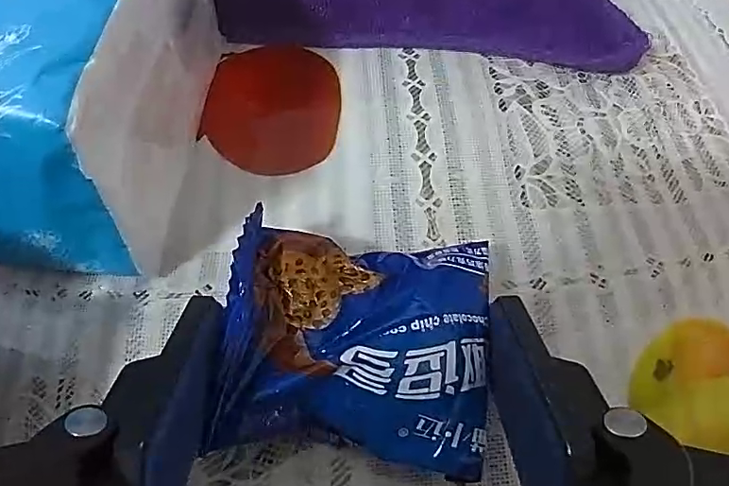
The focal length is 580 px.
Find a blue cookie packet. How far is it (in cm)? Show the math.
Pixel: (367, 347)
Edge pixels: (225, 328), (487, 362)
Size in the image = sqrt((487 - 225)**2 + (362 - 328)**2) = 264 px
Actual size ~ 5.1 cm
Distance from the camera = focal length * actual size / size in the image = 580 * 5.1 / 264 = 11.2 cm
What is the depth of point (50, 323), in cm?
12.5
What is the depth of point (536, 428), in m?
0.08
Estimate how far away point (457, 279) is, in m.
0.11
